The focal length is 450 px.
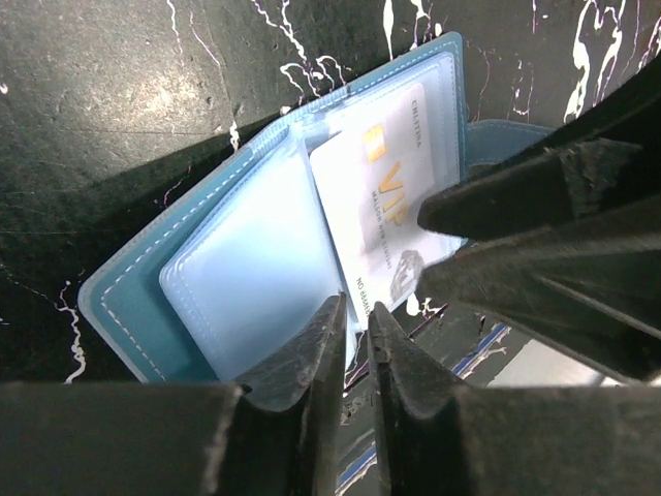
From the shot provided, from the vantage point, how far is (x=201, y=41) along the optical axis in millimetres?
114

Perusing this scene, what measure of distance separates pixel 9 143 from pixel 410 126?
0.12 m

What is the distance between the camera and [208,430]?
1.44 inches

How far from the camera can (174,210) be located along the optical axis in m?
0.11

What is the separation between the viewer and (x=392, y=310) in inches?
7.75

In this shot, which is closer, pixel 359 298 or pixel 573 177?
pixel 573 177

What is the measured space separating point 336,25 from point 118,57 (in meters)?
0.06

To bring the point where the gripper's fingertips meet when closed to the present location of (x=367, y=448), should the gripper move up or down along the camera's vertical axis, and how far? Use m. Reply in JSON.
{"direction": "down", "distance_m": 0.100}

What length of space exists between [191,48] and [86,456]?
0.343 ft

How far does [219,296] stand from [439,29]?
126mm

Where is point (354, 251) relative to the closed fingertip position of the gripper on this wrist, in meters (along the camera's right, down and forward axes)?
(0.001, -0.018, 0.014)

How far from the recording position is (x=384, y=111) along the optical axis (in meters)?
0.15

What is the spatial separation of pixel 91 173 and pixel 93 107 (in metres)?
0.01

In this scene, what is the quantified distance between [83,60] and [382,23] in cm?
9.1

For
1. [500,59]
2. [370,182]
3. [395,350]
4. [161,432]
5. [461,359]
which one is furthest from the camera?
[461,359]

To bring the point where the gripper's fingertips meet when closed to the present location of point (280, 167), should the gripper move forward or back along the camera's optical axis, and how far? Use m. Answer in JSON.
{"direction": "back", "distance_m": 0.022}

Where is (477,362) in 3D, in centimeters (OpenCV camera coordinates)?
(10.5, 8.1, 31.0)

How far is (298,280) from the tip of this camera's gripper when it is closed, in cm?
2.1

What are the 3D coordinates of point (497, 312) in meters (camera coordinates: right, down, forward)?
(0.056, 0.022, 0.145)

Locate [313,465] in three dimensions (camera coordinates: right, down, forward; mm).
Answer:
(-3, 37, 76)

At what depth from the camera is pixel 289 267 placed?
137 millimetres

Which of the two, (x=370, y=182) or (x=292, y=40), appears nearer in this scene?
(x=292, y=40)

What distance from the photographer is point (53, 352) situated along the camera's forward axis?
0.12 m

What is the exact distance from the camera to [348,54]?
5.62 inches

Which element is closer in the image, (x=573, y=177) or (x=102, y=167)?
(x=102, y=167)

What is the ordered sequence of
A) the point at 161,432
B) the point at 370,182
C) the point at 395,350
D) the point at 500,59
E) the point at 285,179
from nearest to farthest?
the point at 161,432
the point at 395,350
the point at 285,179
the point at 370,182
the point at 500,59

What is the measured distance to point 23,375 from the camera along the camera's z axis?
0.12 meters
